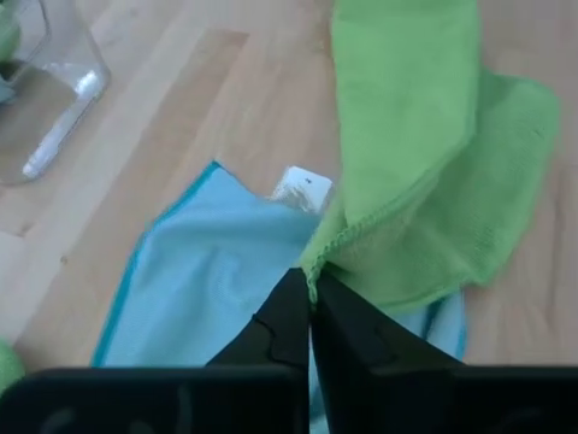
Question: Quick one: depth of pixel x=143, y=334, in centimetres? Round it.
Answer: 22 centimetres

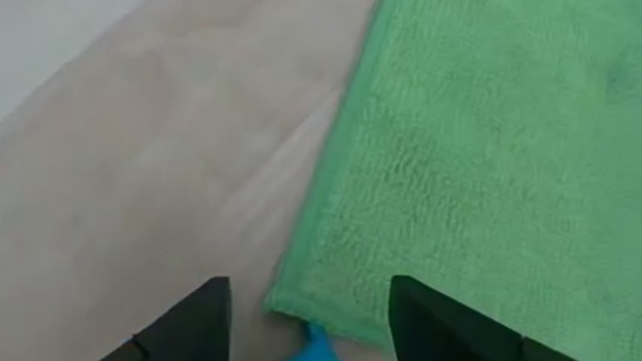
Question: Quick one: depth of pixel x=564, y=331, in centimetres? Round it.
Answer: 13 centimetres

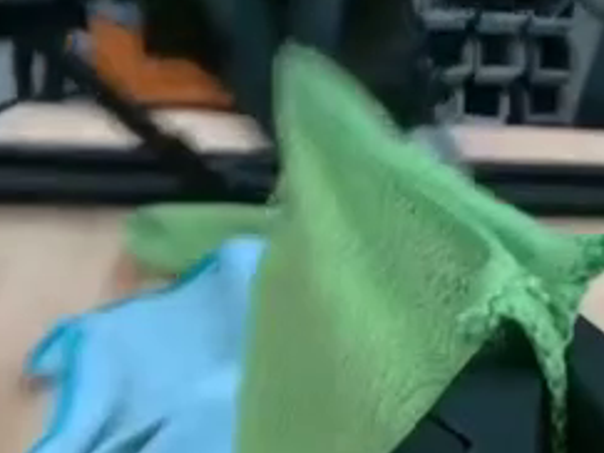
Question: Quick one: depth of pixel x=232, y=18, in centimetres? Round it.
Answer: 21 centimetres

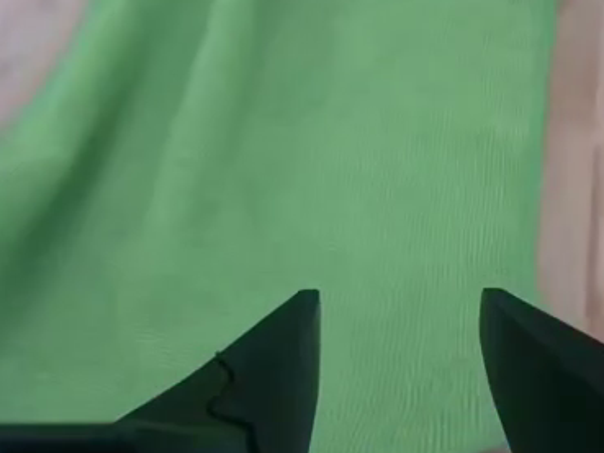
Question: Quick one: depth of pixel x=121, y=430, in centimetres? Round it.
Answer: 4 centimetres

